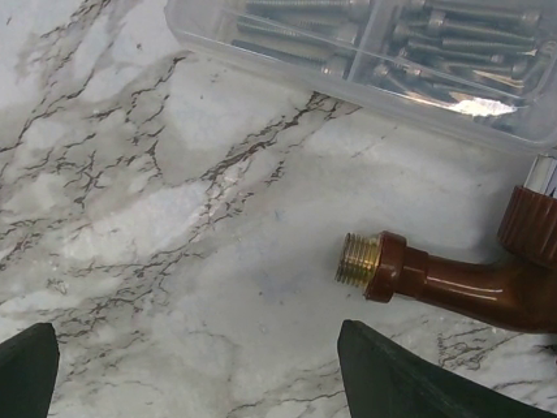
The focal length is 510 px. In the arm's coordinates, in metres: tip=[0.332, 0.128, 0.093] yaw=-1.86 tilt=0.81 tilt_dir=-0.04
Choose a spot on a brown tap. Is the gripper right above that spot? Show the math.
Brown tap: pixel (501, 285)
Where the gripper would land: (248, 296)
Offset right in the picture ~ 0.095 m
Offset up in the picture ~ 0.010 m
Picture right, in the arm's axes = (cos(yaw), sin(yaw)) = (cos(-1.86), sin(-1.86)) = (-0.285, -0.958)
Picture up, in the arm's axes = (-sin(yaw), cos(yaw)) = (0.958, -0.285)
Move = offset right * picture right + offset up * picture up = 0.095 * (-0.285, -0.958) + 0.010 * (0.958, -0.285) = (-0.017, -0.094) m
Target = tip + move = (0.332, 0.128) + (-0.017, -0.094) = (0.315, 0.034) m
Distance to move = sqrt((-0.017)**2 + (-0.094)**2) = 0.096 m
Lined up (within 0.02 m)? 0.096 >= 0.02, so no
